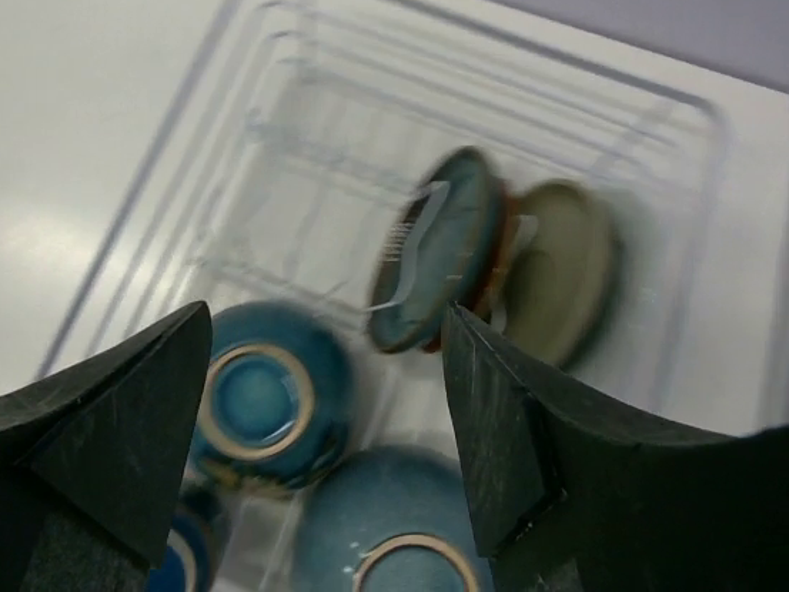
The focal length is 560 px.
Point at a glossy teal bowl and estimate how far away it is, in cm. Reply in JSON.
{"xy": [277, 407], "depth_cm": 30.4}
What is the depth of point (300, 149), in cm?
44.0
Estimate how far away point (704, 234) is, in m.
0.429
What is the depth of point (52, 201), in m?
0.427
